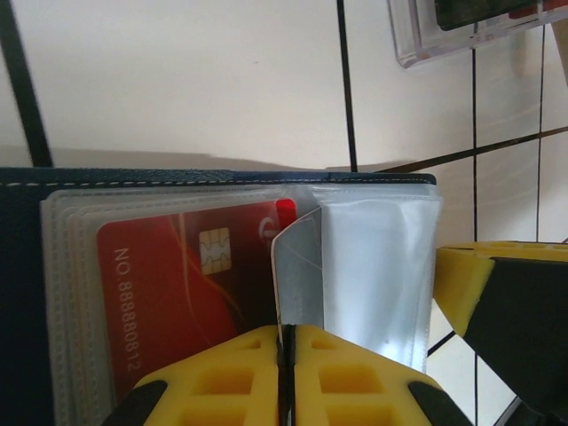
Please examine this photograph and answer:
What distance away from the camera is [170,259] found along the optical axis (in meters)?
0.080

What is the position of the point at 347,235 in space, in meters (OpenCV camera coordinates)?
(0.025, 0.008, 0.133)

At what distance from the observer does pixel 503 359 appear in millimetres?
132

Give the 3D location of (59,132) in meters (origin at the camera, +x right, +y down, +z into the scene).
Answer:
(-0.050, -0.018, 0.078)

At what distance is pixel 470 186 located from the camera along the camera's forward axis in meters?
0.196

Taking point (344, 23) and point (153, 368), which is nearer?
point (153, 368)

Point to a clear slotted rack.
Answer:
(445, 35)

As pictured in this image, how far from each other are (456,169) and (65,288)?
0.181 m

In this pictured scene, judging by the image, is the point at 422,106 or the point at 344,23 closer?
the point at 344,23

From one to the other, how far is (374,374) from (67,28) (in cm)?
9.8

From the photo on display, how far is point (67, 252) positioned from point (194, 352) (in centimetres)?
3.7

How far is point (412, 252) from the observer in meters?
0.149

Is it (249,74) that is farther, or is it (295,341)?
(249,74)

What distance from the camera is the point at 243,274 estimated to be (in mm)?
94

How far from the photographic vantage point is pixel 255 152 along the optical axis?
0.109 m

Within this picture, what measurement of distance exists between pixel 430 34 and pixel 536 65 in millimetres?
136

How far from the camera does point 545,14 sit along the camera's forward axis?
0.123m

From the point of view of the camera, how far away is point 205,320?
87 mm

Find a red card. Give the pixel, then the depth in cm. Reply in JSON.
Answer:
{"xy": [177, 297], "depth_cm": 8.2}
